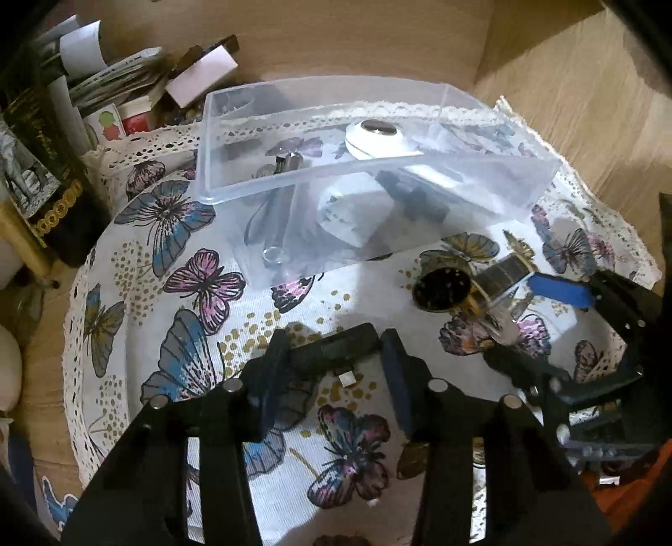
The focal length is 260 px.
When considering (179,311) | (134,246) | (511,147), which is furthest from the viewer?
(511,147)

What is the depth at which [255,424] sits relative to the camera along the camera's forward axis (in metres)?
0.064

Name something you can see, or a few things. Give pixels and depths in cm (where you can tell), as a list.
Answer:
- small black adapter (336, 347): 12.1 cm
- clear plastic bin (378, 177)
- butterfly cloth (168, 294): 13.2 cm

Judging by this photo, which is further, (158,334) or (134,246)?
(134,246)

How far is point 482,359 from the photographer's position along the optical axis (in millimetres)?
126

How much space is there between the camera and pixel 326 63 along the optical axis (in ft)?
0.880

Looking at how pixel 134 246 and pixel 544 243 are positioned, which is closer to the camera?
pixel 134 246

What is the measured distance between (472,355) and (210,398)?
132 mm

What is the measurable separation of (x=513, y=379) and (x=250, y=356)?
0.452 feet

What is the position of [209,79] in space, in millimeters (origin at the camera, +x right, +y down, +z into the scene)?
(-124, -188, 178)

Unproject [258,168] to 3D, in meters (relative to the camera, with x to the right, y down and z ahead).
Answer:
(-0.068, -0.090, 0.207)

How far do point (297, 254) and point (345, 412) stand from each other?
0.264 feet

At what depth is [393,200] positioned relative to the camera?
11.9 cm

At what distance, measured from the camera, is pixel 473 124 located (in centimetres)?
21.3

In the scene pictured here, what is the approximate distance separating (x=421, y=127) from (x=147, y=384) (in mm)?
371

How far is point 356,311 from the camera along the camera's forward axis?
0.138 metres

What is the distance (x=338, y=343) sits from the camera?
123mm

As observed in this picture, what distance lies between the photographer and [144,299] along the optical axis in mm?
128
